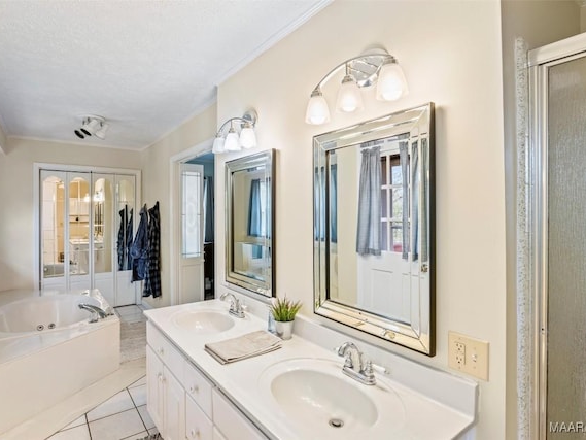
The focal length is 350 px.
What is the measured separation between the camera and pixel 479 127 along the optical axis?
107 cm

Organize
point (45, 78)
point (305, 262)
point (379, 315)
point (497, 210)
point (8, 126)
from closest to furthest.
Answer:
point (497, 210)
point (379, 315)
point (305, 262)
point (45, 78)
point (8, 126)

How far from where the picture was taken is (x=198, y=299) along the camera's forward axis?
13.7ft

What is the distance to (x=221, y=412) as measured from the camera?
1279mm

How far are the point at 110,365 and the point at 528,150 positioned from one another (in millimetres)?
3348

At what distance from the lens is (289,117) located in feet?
5.96

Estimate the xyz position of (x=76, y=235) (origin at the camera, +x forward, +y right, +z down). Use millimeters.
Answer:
(4704, -2968, 213)

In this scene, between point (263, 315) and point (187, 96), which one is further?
point (187, 96)

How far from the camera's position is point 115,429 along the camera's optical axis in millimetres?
2299

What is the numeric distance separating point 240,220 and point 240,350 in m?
0.93

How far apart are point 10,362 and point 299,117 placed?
2.47 m

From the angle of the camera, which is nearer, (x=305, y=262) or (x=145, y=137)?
(x=305, y=262)

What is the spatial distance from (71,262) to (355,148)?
4.66m

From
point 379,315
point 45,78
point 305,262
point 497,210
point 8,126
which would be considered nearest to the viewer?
point 497,210

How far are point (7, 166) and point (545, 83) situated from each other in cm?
528

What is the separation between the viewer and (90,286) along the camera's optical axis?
187 inches

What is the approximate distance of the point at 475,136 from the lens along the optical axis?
1.08 m

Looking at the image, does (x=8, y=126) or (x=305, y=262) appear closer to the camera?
(x=305, y=262)

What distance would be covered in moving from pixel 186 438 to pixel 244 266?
0.95 m

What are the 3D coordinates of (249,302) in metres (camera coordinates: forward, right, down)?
(2.14, -0.27, 0.51)

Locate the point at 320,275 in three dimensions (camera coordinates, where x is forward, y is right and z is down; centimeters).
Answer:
(162, 13, 26)

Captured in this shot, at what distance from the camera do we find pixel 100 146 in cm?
481

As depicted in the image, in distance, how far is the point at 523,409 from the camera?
3.46 feet
